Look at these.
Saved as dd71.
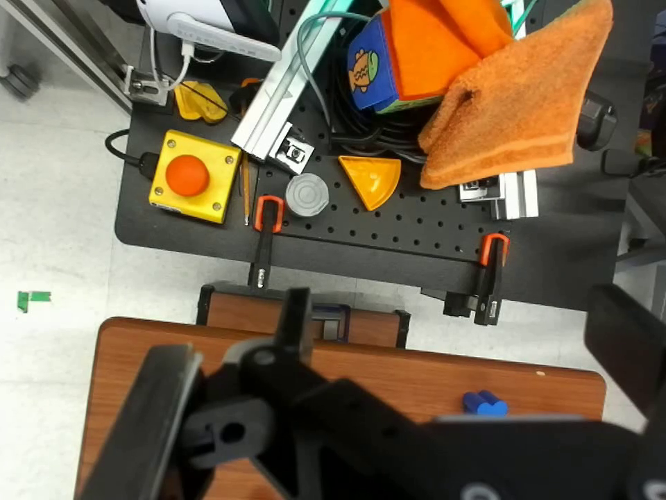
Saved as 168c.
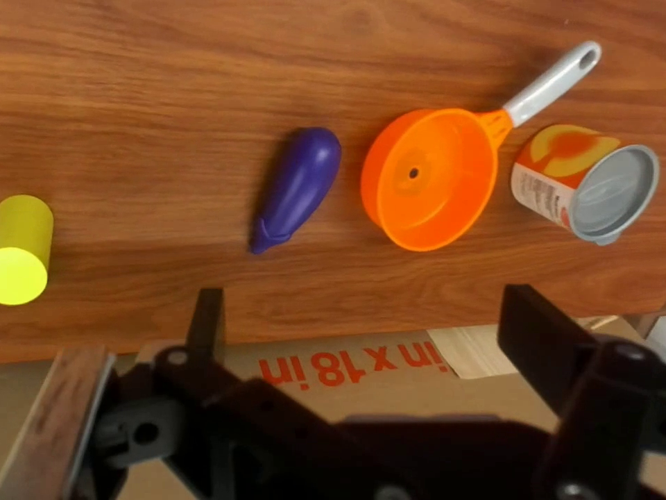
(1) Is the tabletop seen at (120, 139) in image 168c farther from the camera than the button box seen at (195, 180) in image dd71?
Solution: no
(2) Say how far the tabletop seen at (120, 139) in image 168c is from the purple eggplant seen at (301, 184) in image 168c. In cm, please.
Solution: approximately 10.0 cm
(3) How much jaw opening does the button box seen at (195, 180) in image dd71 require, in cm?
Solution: approximately 8.3 cm
